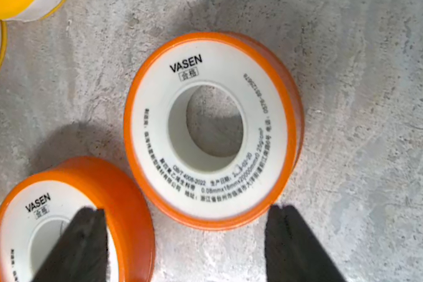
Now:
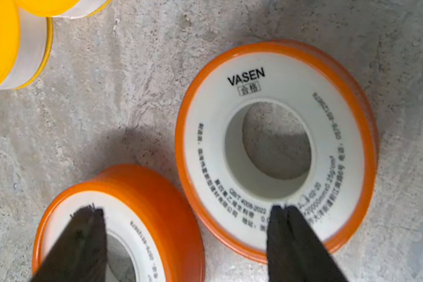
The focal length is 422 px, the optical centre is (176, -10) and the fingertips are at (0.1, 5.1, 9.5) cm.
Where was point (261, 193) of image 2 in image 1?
[202, 167]
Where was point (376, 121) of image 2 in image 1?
[301, 99]
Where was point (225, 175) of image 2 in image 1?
[169, 154]
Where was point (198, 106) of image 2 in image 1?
[144, 93]
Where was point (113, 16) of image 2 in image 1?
[65, 17]
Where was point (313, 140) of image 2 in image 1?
[244, 115]
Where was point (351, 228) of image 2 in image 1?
[277, 191]
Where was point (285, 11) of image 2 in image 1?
[222, 6]
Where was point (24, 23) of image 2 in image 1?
out of view
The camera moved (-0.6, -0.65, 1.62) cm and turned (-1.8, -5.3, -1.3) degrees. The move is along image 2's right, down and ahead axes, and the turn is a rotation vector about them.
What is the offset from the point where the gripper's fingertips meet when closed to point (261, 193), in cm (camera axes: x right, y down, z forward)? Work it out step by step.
In image 1: (202, 167)
Lens distortion: small
Without the rotation = (202, 167) rotated by (1.8, 5.3, 1.3) degrees = (237, 154)
Parallax in y = 154 - 193 = -39 px
Pixels from centre = 154 - (-10) = 164 px
Depth = (focal length * move down - pixels from centre * move ahead) / parallax = (422 * (-0.65) - 164 * 1.62) / (-39) = (-274.3 - 265.68) / (-39) = -539.98 / (-39) = 13.8 cm
Right of the camera ≈ 2.8 cm
Down from the camera ≈ 6.2 cm
From the fingertips = (right, down, depth) - fingertips = (2.8, 6.2, 13.8) - (0.1, 5.1, 9.5) = (2.7, 1.1, 4.3) cm
If I closed now, would that point be between the fingertips? no
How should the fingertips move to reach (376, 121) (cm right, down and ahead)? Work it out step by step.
In image 1: (301, 99)
Lens distortion: small
Without the rotation = (301, 99) rotated by (1.8, 5.3, 1.3) degrees = (341, 92)
Parallax in x = 341 - 376 = -35 px
Pixels from centre = 341 - 176 = 165 px
Depth = (focal length * move right - pixels from centre * move ahead) / parallax = (422 * (-0.6) - 165 * 1.62) / (-35) = (-253.2 - 267.3) / (-35) = -520.5 / (-35) = 14.9 cm
Right of the camera ≈ 7.1 cm
Down from the camera ≈ 4.3 cm
From the fingertips = (right, down, depth) - fingertips = (7.1, 4.3, 14.9) - (0.1, 5.1, 9.5) = (7.0, -0.8, 5.4) cm
If I closed now, would that point be between the fingertips? no
